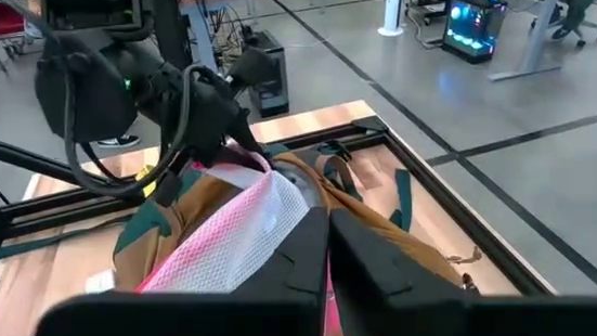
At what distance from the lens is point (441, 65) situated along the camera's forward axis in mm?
3471

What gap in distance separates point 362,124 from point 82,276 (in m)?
0.585

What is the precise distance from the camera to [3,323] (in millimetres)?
477

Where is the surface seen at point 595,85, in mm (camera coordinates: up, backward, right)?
(708, -2979, 2533)

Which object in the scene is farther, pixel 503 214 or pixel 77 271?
pixel 503 214

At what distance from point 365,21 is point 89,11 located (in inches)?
189.90

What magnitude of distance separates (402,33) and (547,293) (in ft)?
14.010

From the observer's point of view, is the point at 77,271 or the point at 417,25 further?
the point at 417,25

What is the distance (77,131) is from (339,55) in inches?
149.03

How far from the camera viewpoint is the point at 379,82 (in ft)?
10.705

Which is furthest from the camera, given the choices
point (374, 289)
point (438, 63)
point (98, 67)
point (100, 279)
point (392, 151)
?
point (438, 63)

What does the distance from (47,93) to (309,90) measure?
9.962ft

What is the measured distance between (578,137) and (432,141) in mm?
998

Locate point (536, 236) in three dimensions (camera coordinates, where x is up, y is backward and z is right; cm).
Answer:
(-35.8, -183.4, 124.3)

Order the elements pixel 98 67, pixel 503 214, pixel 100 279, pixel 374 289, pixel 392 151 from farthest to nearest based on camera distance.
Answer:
pixel 503 214 → pixel 392 151 → pixel 100 279 → pixel 98 67 → pixel 374 289

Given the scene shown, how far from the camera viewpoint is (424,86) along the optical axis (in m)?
3.181

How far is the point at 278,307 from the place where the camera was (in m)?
0.035

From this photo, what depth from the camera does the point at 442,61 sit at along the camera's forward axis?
139.92 inches

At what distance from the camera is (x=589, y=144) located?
7.830 feet

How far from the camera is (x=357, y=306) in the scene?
0.075 meters

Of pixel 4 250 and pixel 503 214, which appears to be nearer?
pixel 4 250

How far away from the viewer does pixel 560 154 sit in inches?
91.61

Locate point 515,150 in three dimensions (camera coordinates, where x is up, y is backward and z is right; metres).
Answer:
(0.123, -2.400, 1.482)
